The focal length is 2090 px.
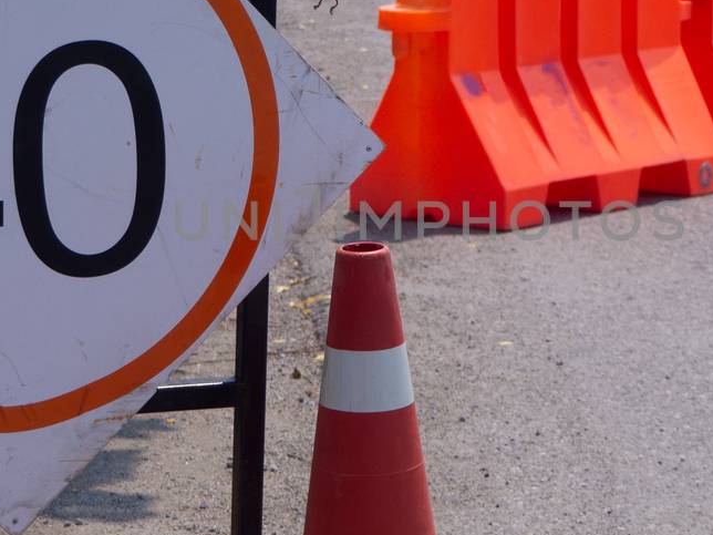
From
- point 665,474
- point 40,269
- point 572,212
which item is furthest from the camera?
point 572,212

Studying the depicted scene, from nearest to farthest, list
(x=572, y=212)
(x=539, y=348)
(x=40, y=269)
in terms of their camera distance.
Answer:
(x=40, y=269) → (x=539, y=348) → (x=572, y=212)

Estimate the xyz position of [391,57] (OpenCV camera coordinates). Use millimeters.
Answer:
(168, -1015, 10048)

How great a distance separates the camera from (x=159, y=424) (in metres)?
5.67

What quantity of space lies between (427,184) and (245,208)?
4.25m

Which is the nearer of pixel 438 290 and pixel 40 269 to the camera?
pixel 40 269

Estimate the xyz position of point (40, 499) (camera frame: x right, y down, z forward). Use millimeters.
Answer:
(-471, 345, 3142)

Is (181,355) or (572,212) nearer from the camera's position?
(181,355)

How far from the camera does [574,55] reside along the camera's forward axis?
25.3ft

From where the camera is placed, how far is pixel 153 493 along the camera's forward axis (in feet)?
16.7

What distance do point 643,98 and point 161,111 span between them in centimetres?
497

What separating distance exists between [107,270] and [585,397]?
9.67 ft

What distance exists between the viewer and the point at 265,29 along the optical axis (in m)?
3.17

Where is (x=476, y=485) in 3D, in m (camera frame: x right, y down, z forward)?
(0.30, 0.54, 5.20)

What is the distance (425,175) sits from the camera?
740cm

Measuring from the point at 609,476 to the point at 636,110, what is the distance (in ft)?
9.15

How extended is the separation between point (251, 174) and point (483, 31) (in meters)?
4.32

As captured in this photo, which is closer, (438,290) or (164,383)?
(164,383)

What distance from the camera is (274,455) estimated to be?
5324 millimetres

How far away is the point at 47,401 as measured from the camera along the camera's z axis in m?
3.11

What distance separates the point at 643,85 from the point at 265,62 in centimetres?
487

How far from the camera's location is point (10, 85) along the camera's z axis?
9.87 ft

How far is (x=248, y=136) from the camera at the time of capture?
3.16m
